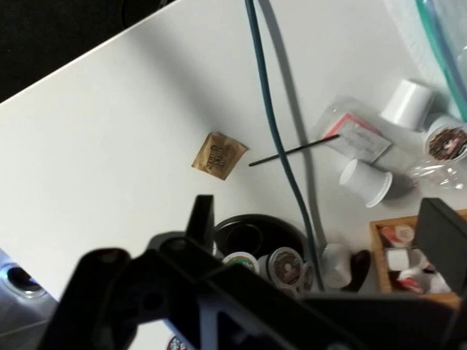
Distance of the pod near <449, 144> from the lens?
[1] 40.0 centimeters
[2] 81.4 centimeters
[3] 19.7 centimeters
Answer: [1]
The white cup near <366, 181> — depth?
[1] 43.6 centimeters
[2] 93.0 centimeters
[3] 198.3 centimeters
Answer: [1]
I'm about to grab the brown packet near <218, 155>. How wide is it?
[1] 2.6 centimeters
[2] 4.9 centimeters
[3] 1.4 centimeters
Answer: [2]
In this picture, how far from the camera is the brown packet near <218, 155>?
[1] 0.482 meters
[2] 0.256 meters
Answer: [1]
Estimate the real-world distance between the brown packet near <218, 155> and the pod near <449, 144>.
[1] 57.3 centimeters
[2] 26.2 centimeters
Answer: [2]
